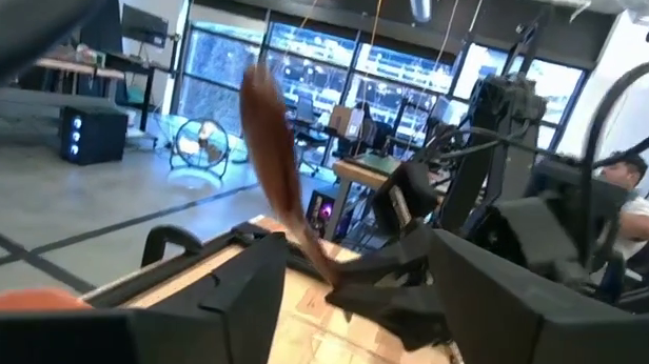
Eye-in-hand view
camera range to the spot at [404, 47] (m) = 4.3
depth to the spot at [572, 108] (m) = 3.8
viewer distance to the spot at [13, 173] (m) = 2.6
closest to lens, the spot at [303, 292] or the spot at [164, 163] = spot at [303, 292]
